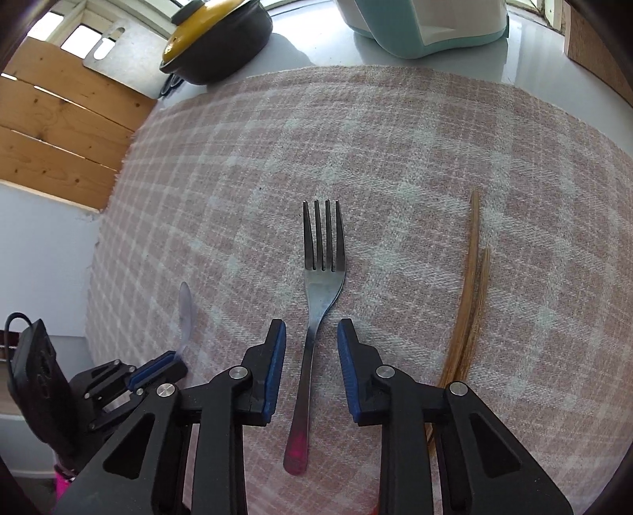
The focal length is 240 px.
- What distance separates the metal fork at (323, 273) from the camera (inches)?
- Estimated at 5.3 in.
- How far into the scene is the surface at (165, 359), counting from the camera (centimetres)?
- 17.1 cm from the camera.
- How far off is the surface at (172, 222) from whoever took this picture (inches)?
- Approximately 8.4 in.
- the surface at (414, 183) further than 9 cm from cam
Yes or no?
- Yes.
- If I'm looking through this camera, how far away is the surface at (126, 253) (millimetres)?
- Around 266 mm.
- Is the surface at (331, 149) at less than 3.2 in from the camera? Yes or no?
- No.
